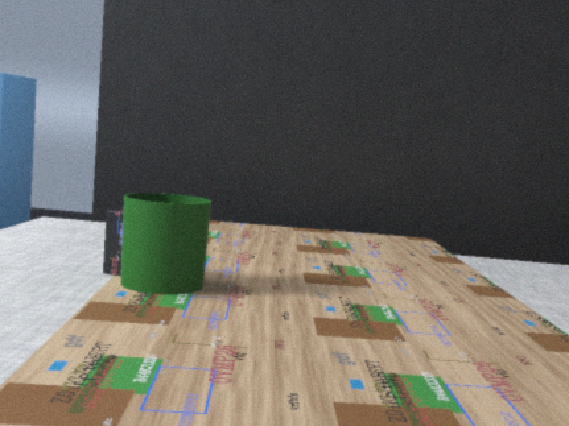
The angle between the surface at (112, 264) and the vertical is 0 degrees.
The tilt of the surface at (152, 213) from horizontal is 89 degrees.
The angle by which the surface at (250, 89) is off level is 90 degrees.
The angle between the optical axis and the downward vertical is 83 degrees.
